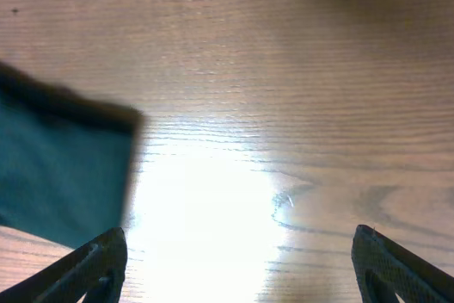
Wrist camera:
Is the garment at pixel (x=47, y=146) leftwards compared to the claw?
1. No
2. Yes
2

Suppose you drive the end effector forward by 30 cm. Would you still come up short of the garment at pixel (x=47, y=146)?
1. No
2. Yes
1

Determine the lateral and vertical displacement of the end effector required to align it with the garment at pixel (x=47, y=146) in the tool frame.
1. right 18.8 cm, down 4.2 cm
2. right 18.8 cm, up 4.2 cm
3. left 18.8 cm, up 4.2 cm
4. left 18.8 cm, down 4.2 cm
4

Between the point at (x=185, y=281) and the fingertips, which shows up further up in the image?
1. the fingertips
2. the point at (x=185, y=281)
1

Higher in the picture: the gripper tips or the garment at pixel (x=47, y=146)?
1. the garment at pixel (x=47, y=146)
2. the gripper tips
1

